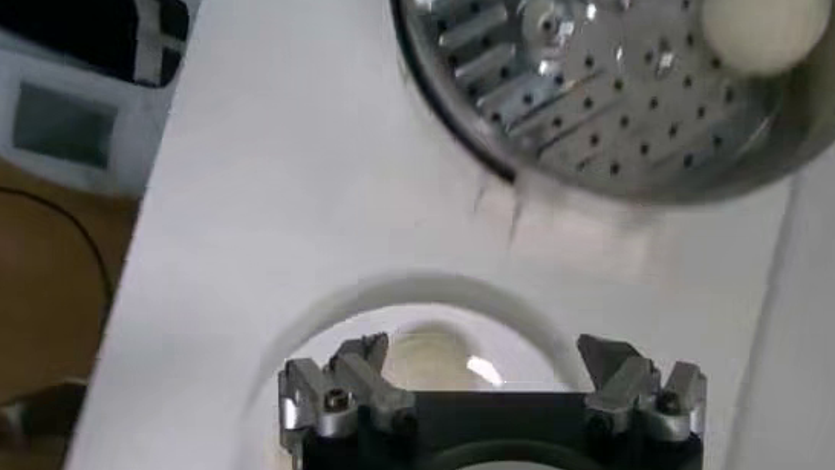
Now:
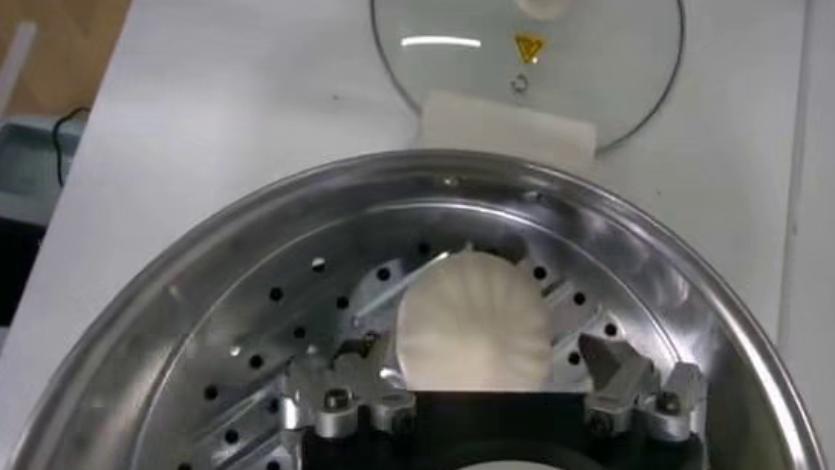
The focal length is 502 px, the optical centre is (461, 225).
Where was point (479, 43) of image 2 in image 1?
out of view
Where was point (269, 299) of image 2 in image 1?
out of view
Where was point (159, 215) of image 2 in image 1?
out of view
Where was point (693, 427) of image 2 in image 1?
on the gripper
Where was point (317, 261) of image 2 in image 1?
out of view
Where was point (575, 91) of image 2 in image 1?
out of view
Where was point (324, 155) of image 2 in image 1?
out of view
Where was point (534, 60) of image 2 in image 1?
out of view
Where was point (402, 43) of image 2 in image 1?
out of view
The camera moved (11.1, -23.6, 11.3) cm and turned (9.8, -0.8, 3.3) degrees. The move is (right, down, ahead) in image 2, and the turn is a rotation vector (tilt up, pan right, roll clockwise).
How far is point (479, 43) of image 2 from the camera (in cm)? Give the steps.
In image 1: out of view, so can't triangulate
Depth ≈ 44.5 cm
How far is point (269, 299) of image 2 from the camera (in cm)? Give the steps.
In image 1: out of view, so can't triangulate
Depth ≈ 25.0 cm
